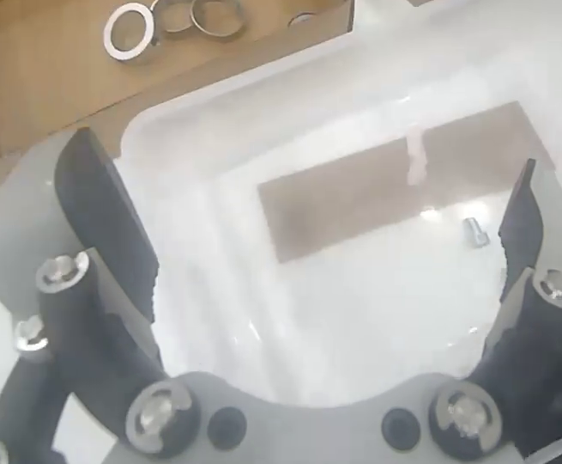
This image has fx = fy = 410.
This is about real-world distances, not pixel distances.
[request] how far between point (303, 189) and point (261, 328)
[reply] 3.9 in
[request] Say whether point (504, 54) is located less than 5.7 in from the camera that shot this. Yes or no?
[reply] No
[request] What's the distance from my viewpoint to point (303, 189)?
[reply] 12.0 in
